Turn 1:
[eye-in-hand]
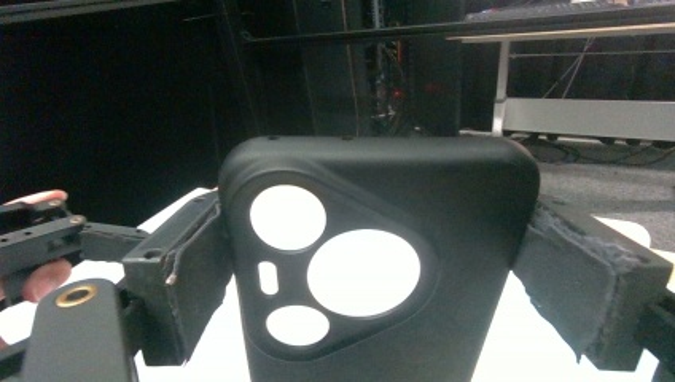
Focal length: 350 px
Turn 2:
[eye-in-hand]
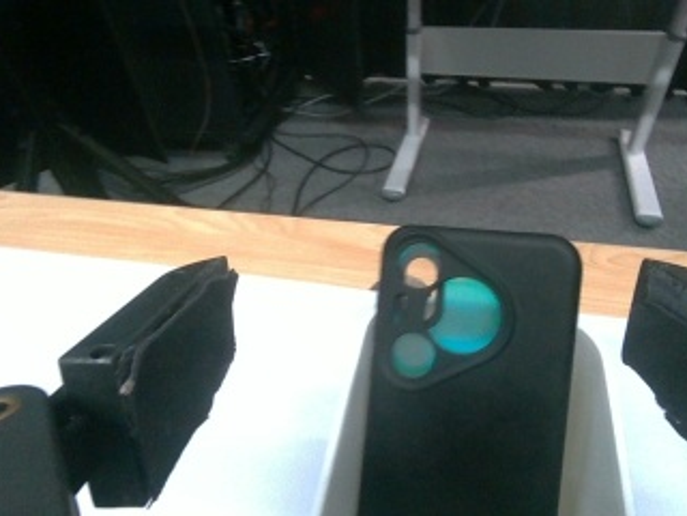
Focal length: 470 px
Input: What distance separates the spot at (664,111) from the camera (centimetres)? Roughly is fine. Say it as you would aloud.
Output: One hundred sixty-nine centimetres.
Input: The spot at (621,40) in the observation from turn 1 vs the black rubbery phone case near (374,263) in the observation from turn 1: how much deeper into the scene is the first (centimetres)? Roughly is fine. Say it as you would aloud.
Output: One hundred thirty centimetres.
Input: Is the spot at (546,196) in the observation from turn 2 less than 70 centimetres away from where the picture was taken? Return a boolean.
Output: False
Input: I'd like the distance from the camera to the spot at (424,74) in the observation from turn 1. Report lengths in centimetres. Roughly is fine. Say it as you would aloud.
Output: One hundred eighty-five centimetres.
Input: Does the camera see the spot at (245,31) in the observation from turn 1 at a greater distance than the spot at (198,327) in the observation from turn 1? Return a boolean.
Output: True
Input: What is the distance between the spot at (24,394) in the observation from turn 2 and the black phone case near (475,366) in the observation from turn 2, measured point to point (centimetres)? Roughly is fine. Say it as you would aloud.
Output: Fourteen centimetres.
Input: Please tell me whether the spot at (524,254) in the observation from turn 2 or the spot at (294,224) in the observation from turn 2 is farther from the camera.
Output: The spot at (294,224) in the observation from turn 2.
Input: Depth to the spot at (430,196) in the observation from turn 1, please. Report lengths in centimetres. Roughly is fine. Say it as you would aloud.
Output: Eight centimetres.
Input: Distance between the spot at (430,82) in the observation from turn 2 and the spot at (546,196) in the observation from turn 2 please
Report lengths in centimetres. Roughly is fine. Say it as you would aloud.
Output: Eighty-eight centimetres.
